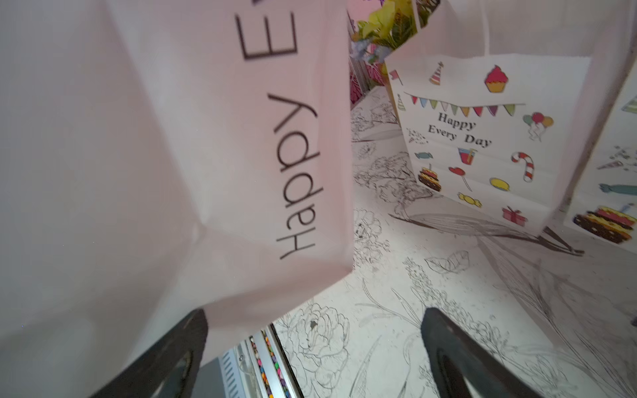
Please say if the bag at (501,93) is on the left or right of the tool.
Right
Find how much the bag at (501,93) is above or below the end effector axis, per the wrist camera.
Up 7.3 cm
How far ahead of the fingertips, in the direction they point, is the bag at (501,93)?
About 18.8 cm
